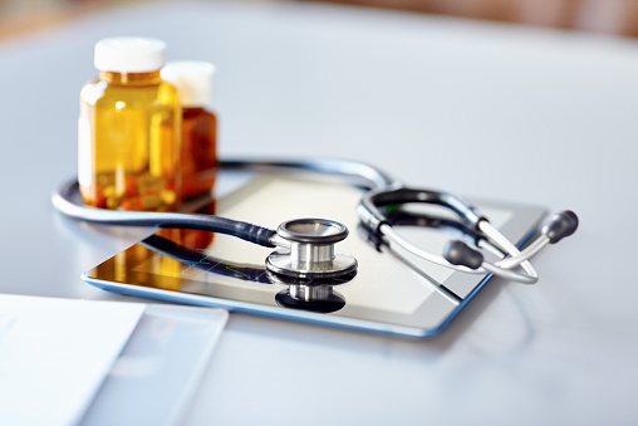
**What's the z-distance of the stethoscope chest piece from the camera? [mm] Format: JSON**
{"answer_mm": 706}

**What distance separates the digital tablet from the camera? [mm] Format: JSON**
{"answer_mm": 677}

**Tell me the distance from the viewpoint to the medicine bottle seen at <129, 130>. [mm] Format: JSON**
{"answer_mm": 807}

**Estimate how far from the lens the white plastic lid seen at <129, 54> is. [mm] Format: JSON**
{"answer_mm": 781}

